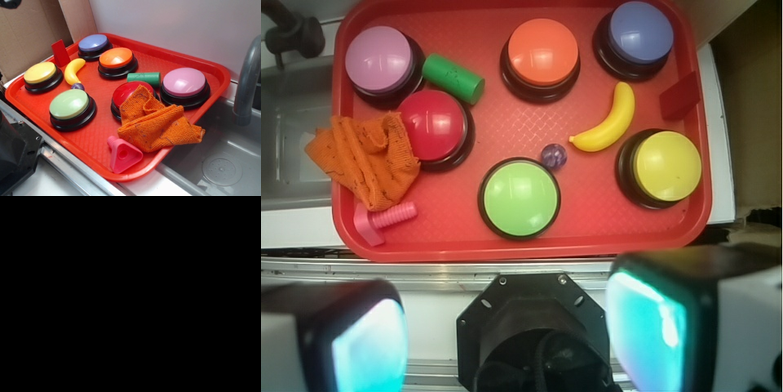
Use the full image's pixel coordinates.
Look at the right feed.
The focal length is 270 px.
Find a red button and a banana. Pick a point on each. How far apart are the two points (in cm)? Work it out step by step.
Red button: at (434, 124), depth ≈ 25.9 cm
Banana: at (608, 121), depth ≈ 27.8 cm
Gap across the image ≈ 17.6 cm
Depth gap = 27.8 - 25.9 = 1.9 cm
Distance = sqrt(gap across the image^2 + depth gap^2) = sqrt(17.6^2 + 1.9^2) = 17.7 cm
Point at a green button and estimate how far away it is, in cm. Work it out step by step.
Location: (519, 198)
Edge pixels: (477, 198), (559, 198)
Size in the image = 559 - 477 = 82 px
Real size ≈ 8.2 cm
Distance from the camera = focal length * real size / size in the image = 270 * 8.2 / 82 = 27.0 cm
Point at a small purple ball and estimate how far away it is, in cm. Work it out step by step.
Location: (553, 156)
Edge pixels: (544, 147), (562, 165)
Size in the image = sqrt((562 - 544)^2 + (165 - 147)^2) = 25 px
Real size ≈ 2.6 cm
Distance from the camera = focal length * real size / size in the image = 270 * 2.6 / 25 = 28.1 cm
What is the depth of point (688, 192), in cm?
26.4
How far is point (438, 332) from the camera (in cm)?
28.3
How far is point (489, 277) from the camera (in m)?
0.283
